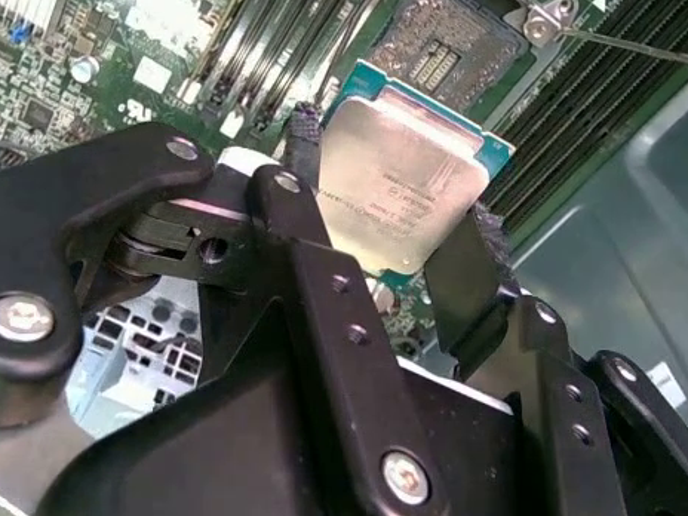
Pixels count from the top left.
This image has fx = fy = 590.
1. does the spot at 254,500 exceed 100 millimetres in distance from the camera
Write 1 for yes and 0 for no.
0
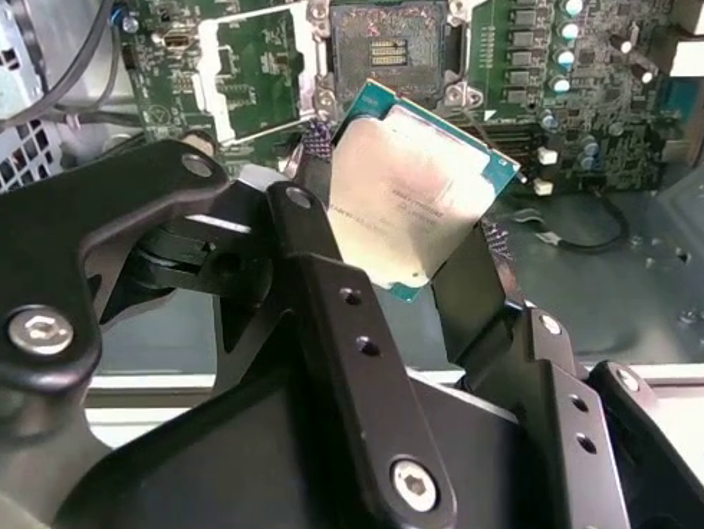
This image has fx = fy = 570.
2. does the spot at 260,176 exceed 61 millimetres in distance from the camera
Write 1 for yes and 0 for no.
1
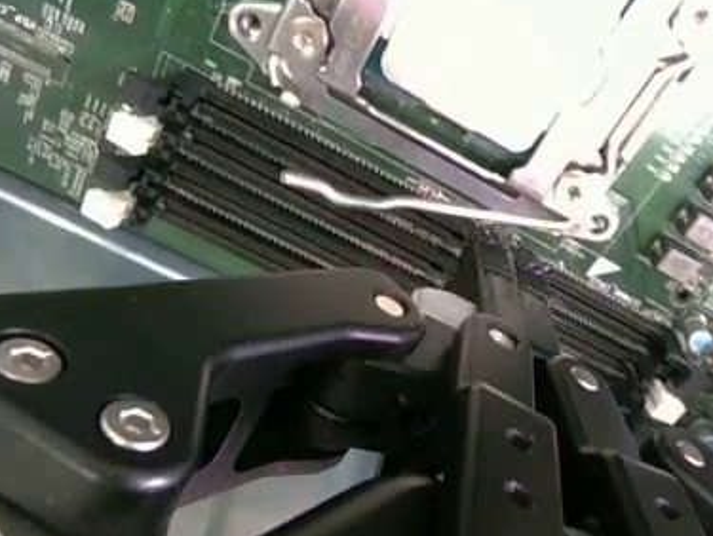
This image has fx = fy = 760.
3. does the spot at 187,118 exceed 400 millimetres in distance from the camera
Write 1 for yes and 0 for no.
0
